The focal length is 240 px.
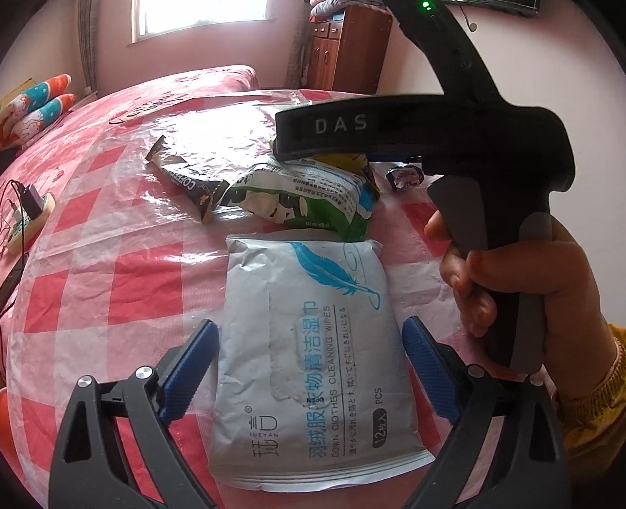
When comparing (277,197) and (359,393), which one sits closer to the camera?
(359,393)

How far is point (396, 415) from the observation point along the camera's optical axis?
81mm

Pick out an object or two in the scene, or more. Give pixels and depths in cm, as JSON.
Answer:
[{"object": "table", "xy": [116, 273], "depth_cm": 12.8}, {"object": "white wipes pack", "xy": [314, 352], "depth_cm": 9.4}]

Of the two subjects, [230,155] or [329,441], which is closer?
[329,441]

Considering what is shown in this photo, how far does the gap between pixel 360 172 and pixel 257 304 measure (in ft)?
0.43

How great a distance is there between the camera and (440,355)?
77mm

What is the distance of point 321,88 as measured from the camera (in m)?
1.50

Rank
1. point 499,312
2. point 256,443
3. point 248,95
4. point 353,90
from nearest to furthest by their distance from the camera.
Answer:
point 256,443
point 499,312
point 248,95
point 353,90

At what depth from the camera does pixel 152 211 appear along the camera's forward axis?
6.52 inches

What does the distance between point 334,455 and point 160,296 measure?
0.13m

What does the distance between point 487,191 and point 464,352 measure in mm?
102

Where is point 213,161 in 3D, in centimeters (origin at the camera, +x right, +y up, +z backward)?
(-9.8, 9.2, -21.4)

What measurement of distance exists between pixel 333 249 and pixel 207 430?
113 millimetres

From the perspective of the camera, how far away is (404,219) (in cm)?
18.5

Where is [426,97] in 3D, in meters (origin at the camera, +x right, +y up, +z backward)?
(0.038, 0.053, -0.063)

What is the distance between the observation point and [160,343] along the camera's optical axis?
0.11 meters

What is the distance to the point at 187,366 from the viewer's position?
77 millimetres

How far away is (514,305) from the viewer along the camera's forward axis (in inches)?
3.44
